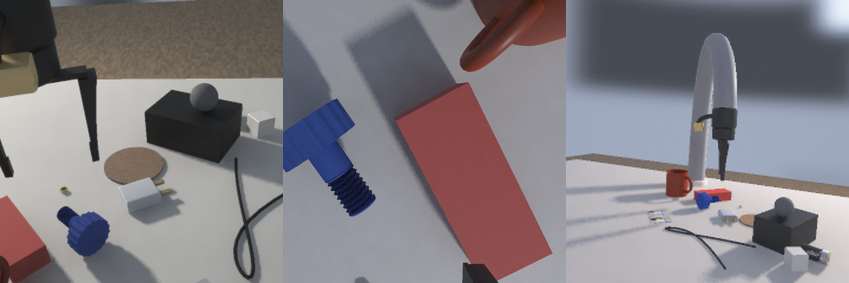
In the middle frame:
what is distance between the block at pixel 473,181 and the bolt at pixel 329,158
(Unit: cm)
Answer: approximately 8.4 centimetres
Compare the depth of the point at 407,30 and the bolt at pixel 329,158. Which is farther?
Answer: the point at 407,30
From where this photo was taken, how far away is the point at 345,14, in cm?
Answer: approximately 20.7 centimetres
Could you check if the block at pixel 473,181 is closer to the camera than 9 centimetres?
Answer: no
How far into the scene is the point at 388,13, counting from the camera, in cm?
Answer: approximately 21.1 centimetres
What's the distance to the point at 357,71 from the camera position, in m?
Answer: approximately 0.213 metres
